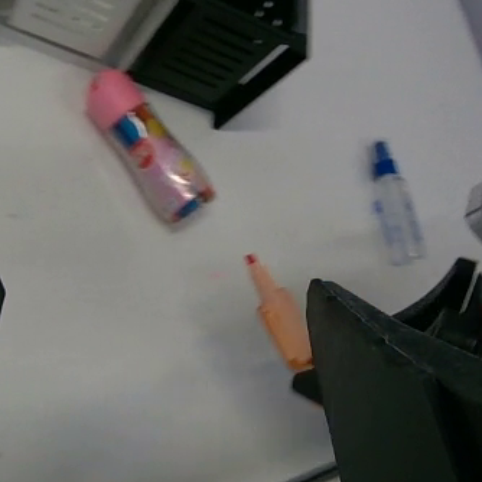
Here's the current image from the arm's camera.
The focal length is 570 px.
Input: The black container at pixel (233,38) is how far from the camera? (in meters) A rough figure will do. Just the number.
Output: 0.41
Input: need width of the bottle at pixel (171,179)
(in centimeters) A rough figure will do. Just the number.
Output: 4
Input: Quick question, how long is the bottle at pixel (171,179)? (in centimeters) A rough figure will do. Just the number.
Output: 13
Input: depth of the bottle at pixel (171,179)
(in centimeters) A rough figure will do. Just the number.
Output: 43
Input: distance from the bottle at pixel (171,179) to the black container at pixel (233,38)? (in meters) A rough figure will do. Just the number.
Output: 0.11
